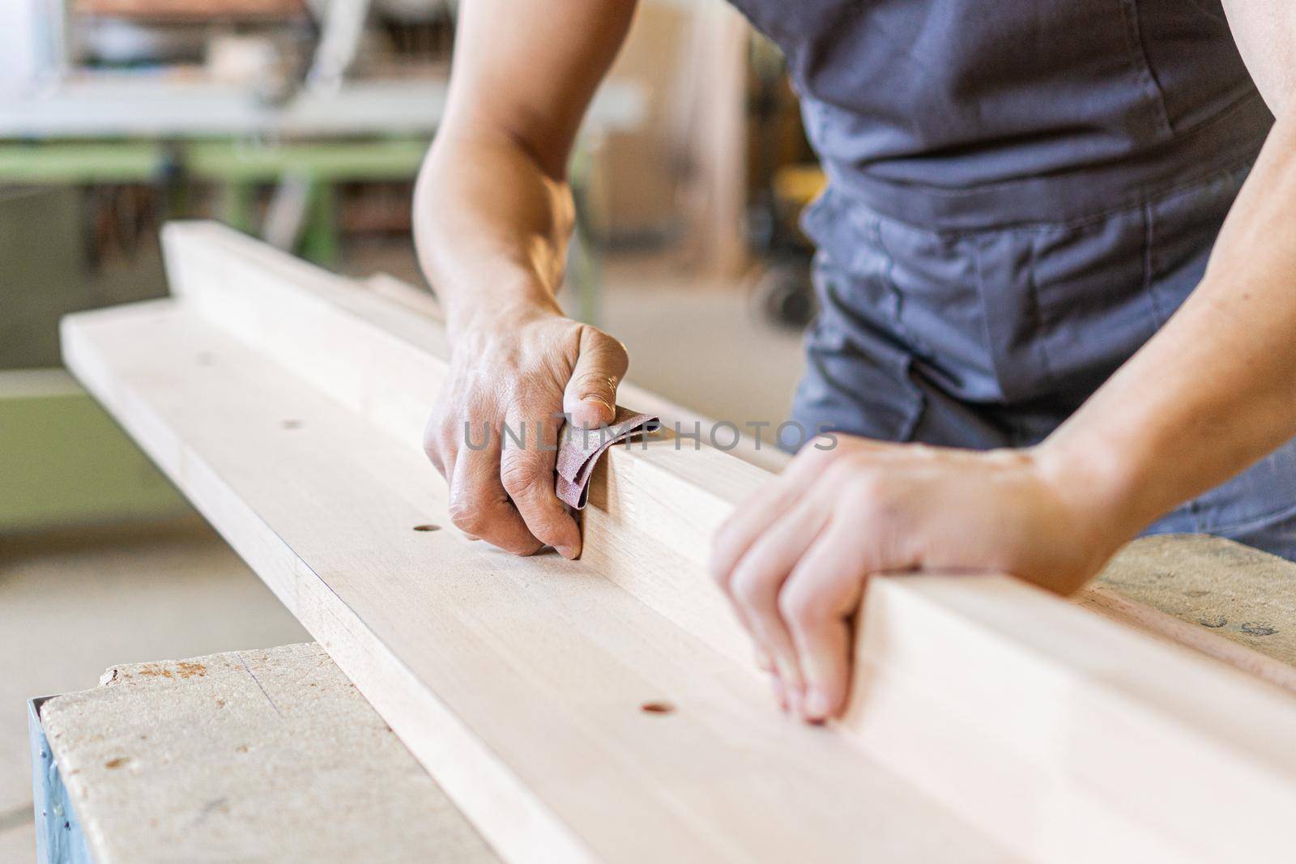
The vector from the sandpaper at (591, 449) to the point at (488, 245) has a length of 220 millimetres.
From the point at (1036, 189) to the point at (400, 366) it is 355 millimetres.
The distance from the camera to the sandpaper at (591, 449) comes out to 858 millimetres.
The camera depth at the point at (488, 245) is 1040 millimetres.
